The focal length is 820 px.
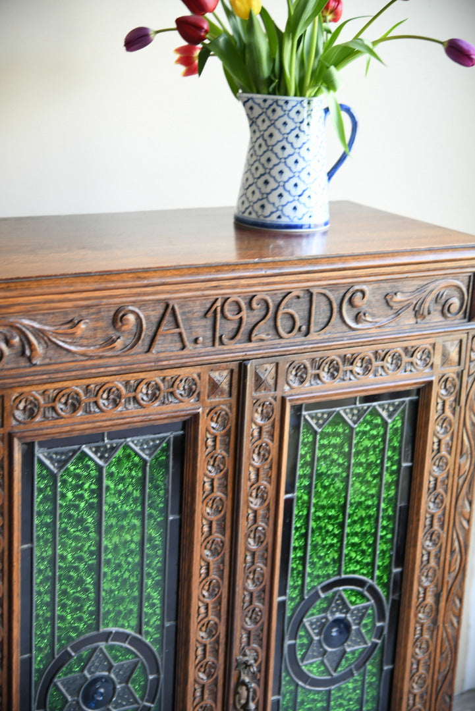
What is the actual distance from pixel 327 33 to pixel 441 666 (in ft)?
4.16

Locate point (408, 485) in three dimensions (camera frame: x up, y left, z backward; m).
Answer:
(-0.24, -0.32, -1.54)

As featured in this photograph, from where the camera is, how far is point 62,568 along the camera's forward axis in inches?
50.2

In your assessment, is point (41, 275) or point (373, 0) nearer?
point (41, 275)

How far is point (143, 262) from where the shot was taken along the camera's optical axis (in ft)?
3.95

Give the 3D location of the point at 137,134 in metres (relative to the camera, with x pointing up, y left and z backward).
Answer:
(0.45, 0.20, -1.67)

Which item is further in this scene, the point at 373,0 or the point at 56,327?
the point at 373,0

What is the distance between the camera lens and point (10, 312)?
1104 millimetres

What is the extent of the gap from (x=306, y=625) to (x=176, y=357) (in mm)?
597

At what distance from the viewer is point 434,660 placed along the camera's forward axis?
5.45 ft

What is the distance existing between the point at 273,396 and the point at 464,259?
41 centimetres

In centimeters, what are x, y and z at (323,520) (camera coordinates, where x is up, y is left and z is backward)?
(-29, -15, -147)

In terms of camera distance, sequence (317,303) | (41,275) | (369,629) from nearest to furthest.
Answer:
(41,275) → (317,303) → (369,629)

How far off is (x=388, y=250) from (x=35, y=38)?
0.77 meters

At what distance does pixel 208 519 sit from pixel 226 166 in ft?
2.64

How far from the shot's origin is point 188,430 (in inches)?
51.4

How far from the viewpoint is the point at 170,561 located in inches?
53.5

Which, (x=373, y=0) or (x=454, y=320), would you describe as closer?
(x=454, y=320)

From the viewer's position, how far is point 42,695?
4.32 feet

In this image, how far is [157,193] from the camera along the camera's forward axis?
5.68 ft

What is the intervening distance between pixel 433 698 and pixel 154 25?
1474 mm

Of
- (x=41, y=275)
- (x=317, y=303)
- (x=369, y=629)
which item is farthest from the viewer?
(x=369, y=629)

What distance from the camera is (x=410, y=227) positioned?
1535mm
